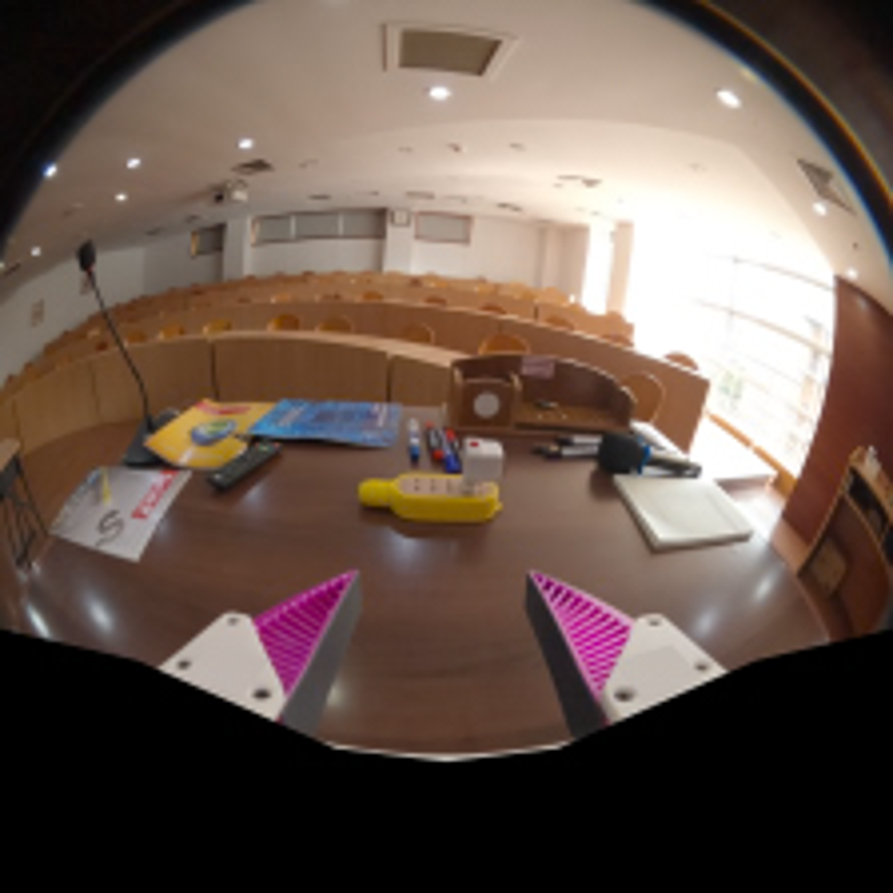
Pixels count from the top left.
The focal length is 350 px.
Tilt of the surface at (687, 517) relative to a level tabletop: 2°
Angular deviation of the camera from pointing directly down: 62°
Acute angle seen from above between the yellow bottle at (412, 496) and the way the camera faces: 84°
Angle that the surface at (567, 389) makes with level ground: 88°
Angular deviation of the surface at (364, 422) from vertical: 88°
